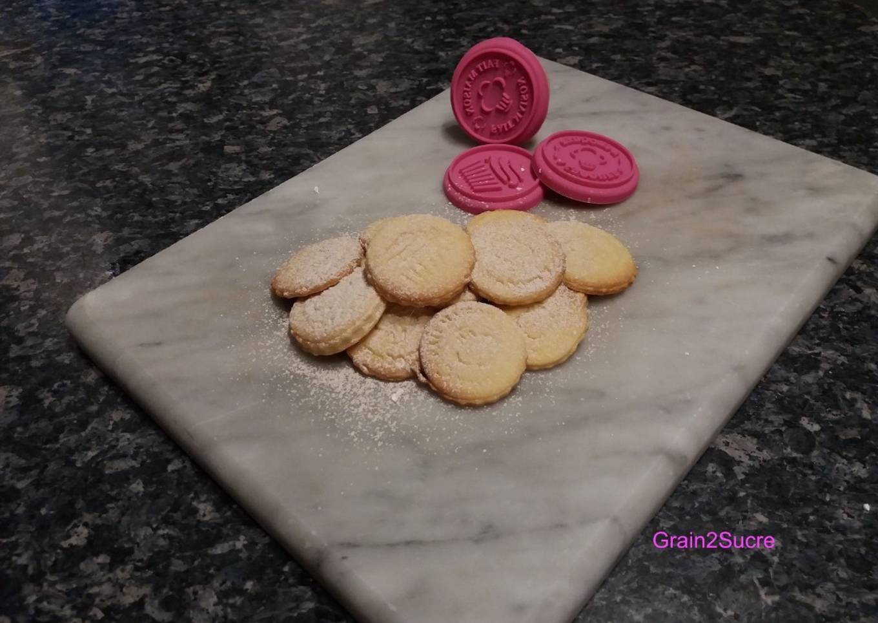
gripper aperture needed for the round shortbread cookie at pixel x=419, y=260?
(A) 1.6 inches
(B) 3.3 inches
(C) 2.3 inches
(C) 2.3 inches
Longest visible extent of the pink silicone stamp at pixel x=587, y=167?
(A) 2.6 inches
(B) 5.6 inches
(A) 2.6 inches
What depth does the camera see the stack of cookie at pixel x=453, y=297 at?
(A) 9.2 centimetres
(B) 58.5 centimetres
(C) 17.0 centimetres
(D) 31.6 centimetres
(B) 58.5 centimetres
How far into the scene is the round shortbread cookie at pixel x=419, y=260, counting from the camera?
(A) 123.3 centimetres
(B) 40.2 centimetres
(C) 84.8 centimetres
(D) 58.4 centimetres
(D) 58.4 centimetres
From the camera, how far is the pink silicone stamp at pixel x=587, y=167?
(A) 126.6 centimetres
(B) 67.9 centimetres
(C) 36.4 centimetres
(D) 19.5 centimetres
(B) 67.9 centimetres
